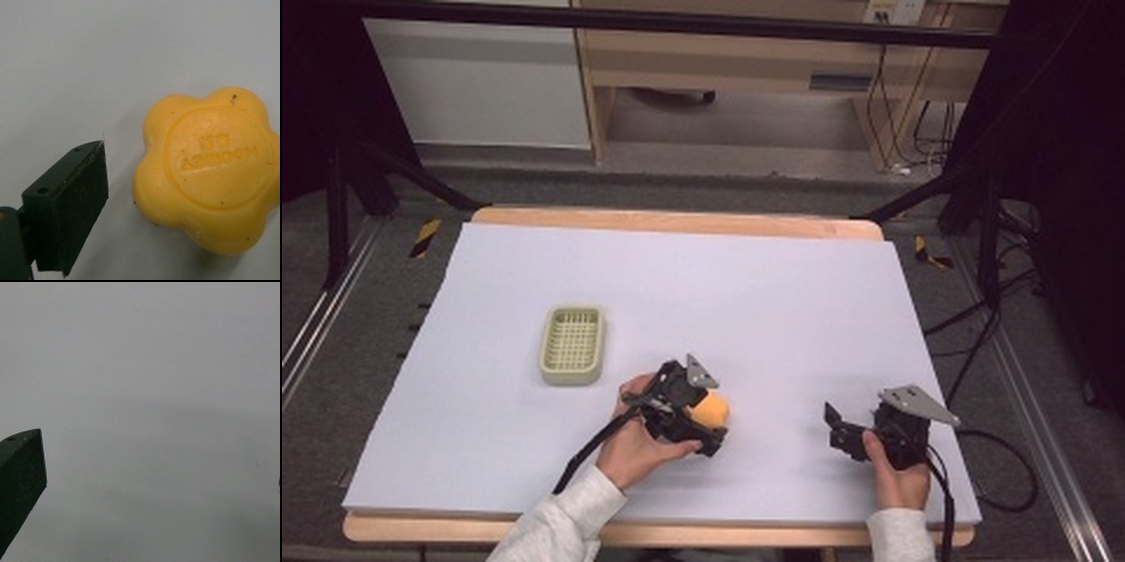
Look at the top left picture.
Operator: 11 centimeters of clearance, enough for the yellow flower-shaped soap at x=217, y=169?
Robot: yes
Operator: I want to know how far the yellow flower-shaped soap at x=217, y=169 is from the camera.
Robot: 8.8 centimeters
